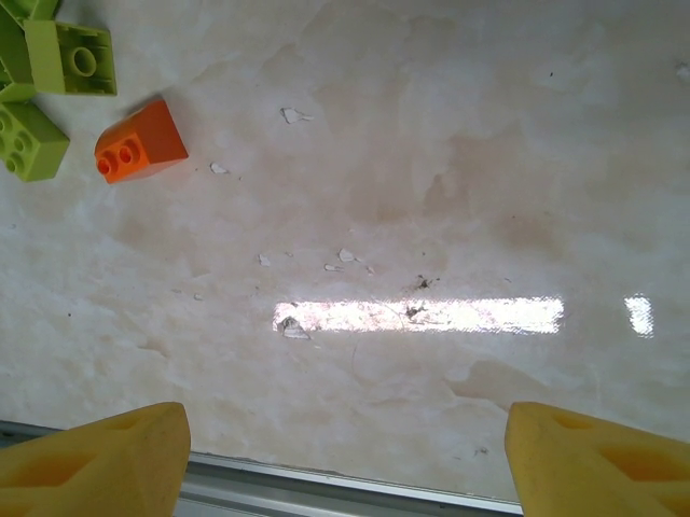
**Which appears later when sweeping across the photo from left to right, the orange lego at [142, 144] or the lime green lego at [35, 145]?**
the orange lego

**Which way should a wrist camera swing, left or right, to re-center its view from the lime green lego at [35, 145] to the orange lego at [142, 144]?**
right

